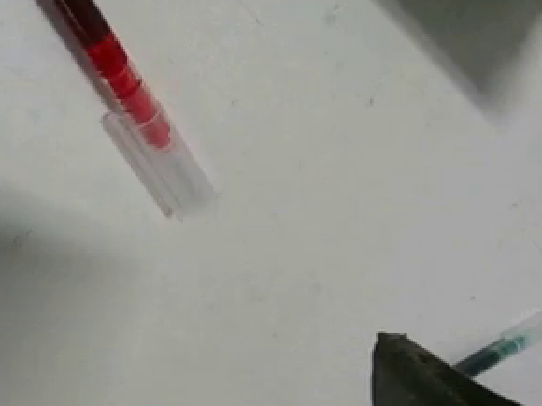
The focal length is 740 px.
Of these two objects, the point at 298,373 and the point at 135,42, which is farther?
the point at 298,373

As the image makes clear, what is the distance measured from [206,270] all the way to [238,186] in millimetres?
31

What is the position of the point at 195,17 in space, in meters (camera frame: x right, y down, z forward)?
(-0.022, -0.052, 0.210)

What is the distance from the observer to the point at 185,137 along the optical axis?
0.734 ft

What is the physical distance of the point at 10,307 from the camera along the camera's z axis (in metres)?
0.202

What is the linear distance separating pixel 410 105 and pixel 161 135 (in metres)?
0.119

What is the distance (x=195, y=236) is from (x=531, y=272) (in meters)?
0.256

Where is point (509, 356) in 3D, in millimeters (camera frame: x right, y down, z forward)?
(144, 94, 455)

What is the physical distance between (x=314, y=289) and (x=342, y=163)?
0.053 meters

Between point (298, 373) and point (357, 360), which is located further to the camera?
point (357, 360)

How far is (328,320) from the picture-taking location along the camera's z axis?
312 mm

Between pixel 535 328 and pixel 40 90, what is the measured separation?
373mm

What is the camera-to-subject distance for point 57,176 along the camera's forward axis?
197 millimetres

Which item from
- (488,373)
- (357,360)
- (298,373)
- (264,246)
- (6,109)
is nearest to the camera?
(6,109)

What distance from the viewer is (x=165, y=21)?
203 millimetres

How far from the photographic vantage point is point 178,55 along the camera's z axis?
0.689 ft

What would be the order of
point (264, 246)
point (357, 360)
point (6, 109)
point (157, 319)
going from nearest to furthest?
point (6, 109) < point (157, 319) < point (264, 246) < point (357, 360)

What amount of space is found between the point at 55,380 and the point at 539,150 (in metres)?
0.263

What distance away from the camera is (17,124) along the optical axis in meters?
0.184

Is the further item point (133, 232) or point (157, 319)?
point (157, 319)

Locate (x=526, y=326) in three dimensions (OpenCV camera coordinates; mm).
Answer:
(153, 75, 453)

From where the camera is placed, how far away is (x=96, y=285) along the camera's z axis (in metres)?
0.220

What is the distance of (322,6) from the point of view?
0.792 ft
